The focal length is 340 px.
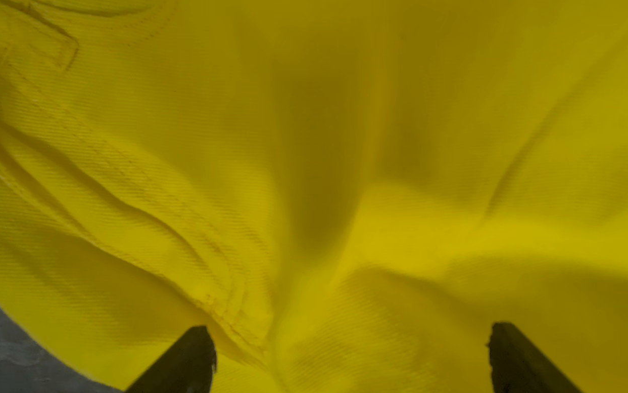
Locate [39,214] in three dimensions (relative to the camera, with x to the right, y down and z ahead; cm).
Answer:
(-10.9, 0.5, 14.8)

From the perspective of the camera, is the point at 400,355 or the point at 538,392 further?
the point at 400,355

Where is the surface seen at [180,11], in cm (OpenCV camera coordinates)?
(-5.0, -6.6, 12.6)

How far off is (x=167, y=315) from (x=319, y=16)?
0.13m

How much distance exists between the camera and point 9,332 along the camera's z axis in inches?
7.99

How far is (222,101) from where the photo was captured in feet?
0.44

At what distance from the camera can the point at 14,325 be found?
201mm

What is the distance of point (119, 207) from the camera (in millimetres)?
148

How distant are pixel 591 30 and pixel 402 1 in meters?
0.06

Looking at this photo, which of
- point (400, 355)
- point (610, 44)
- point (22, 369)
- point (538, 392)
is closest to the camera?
point (538, 392)

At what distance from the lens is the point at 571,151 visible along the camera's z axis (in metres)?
0.11

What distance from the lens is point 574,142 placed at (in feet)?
0.36

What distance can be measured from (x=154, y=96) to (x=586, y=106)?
0.513ft

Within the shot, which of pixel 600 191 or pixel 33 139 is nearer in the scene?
pixel 600 191

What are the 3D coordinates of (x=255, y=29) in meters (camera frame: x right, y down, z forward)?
(-0.022, -0.060, 0.126)

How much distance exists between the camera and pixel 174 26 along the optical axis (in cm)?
12.8

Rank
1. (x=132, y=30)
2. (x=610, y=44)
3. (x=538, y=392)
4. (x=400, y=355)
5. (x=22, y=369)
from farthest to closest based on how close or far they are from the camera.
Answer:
(x=22, y=369) > (x=400, y=355) > (x=132, y=30) > (x=610, y=44) > (x=538, y=392)

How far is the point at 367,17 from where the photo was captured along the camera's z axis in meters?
0.12

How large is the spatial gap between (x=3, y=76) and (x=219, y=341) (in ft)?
0.43

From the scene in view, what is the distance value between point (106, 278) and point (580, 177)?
0.611 ft

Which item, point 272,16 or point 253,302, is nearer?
point 272,16

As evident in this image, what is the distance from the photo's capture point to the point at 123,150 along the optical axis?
139mm

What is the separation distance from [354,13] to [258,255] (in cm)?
10.1
